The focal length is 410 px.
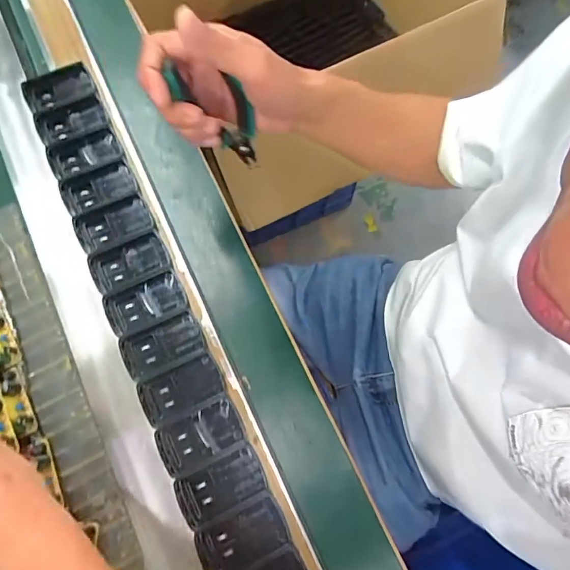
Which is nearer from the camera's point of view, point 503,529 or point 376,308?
point 503,529

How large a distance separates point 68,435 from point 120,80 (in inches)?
18.60

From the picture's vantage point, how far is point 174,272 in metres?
0.384

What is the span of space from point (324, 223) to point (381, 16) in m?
0.523

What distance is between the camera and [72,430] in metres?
0.389

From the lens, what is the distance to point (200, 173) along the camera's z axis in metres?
0.485

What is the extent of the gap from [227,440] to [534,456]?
0.226 metres

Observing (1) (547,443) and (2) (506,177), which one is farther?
(2) (506,177)

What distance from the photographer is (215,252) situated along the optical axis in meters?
0.473

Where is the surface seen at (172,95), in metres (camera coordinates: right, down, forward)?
(-0.085, -0.144, 0.310)

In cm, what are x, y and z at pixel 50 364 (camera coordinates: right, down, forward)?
(-23.2, 7.9, 40.3)

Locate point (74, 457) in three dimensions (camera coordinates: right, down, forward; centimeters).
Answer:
(-19.8, 16.2, 38.3)

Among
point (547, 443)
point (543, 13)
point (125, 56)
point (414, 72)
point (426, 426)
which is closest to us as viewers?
point (547, 443)

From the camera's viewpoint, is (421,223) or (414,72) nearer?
(414,72)

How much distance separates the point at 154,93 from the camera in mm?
297

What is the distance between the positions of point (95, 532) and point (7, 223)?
324 mm

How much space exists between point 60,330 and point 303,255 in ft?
2.808

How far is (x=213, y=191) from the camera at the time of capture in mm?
488

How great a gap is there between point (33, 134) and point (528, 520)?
55.1cm

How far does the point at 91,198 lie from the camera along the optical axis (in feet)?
1.347

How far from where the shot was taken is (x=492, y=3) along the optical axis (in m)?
0.545

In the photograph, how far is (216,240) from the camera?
0.475 m

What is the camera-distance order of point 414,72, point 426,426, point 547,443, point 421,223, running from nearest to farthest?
point 547,443
point 426,426
point 414,72
point 421,223
